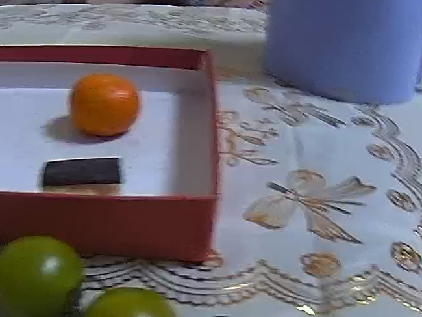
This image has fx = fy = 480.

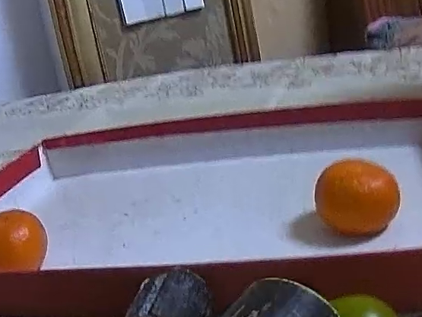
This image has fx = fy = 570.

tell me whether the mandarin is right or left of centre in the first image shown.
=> left
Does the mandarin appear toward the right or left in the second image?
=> right
